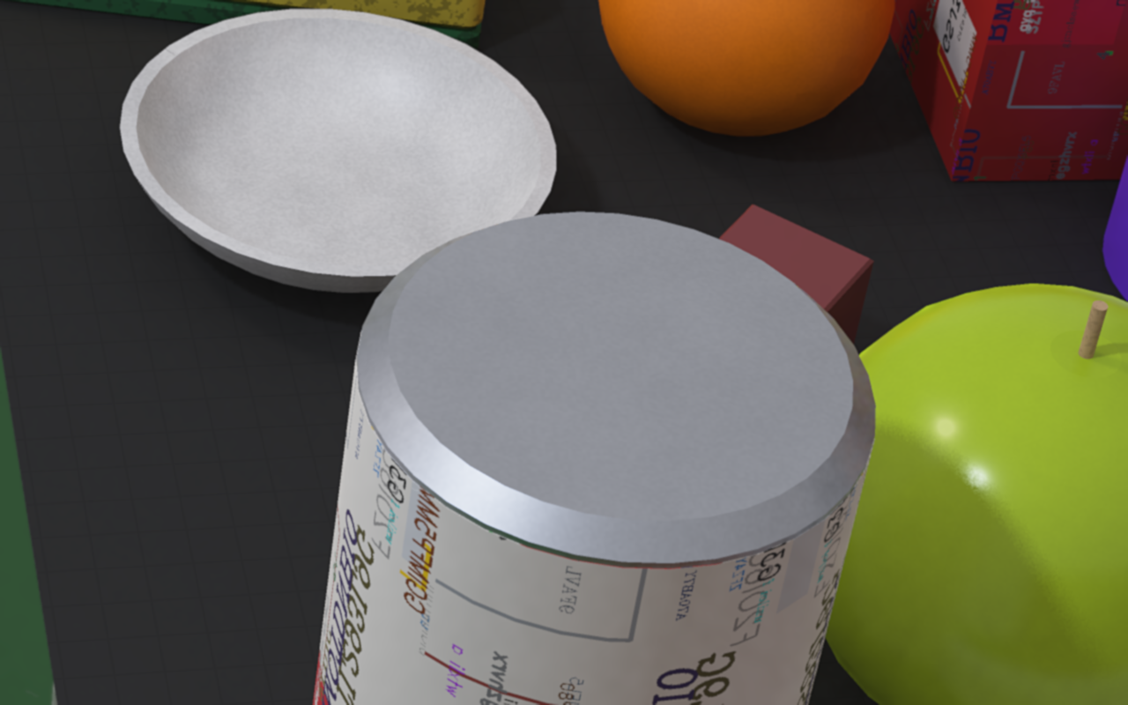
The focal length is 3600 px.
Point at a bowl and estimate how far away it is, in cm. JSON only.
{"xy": [333, 144], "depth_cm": 71.0}
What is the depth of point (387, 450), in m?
0.492
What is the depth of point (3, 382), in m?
1.978
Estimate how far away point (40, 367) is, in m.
0.654
